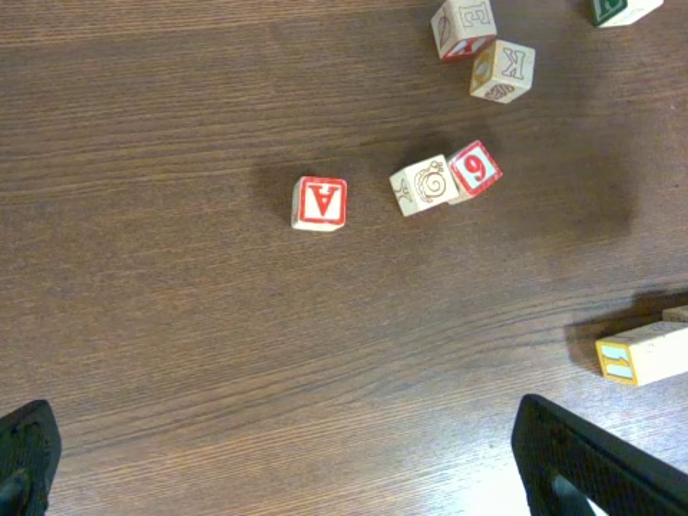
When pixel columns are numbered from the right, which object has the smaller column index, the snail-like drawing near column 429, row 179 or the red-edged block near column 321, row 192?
the snail-like drawing
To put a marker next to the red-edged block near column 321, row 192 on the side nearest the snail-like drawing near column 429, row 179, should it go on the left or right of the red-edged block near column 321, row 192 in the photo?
right
